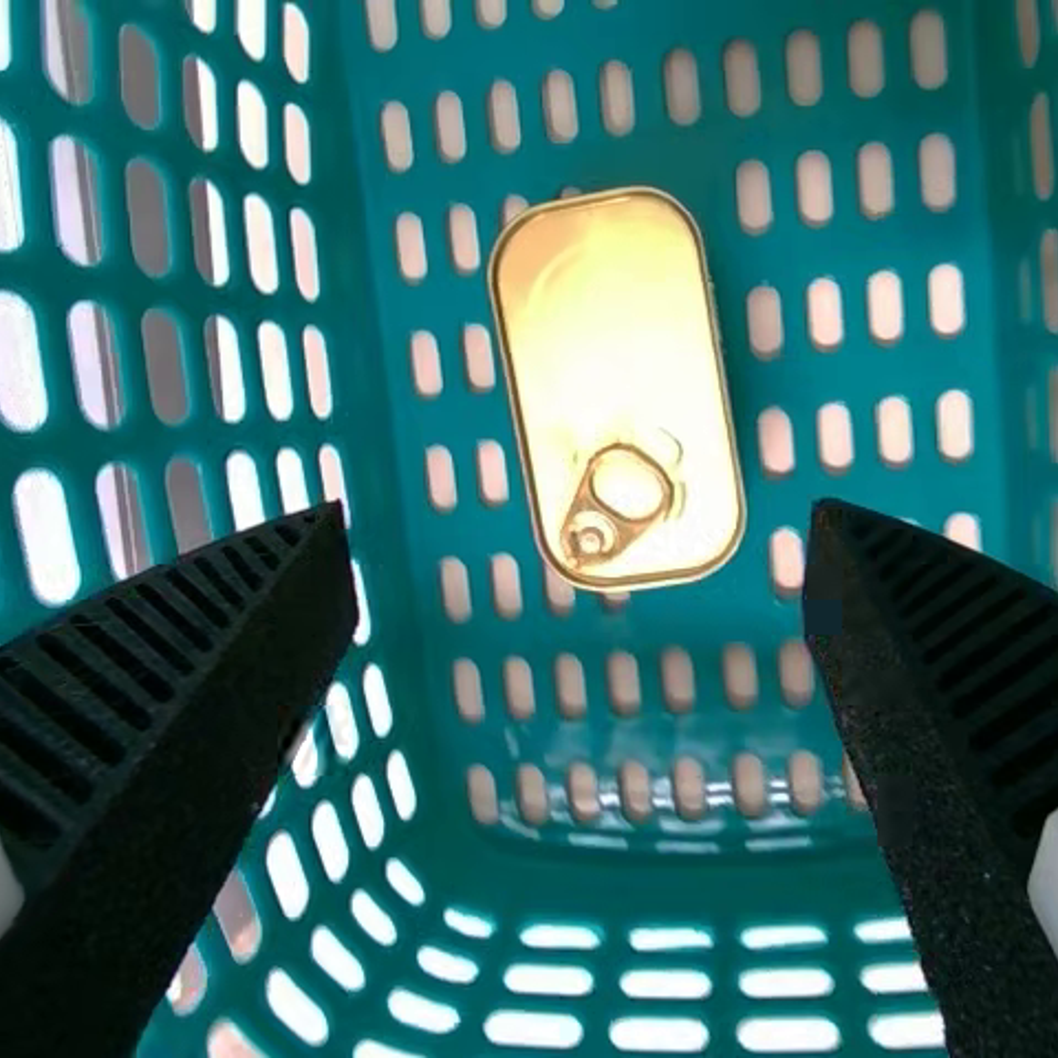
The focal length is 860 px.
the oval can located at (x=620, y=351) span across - 58 millimetres
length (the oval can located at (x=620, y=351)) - 104 millimetres
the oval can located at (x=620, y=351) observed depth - 226 millimetres
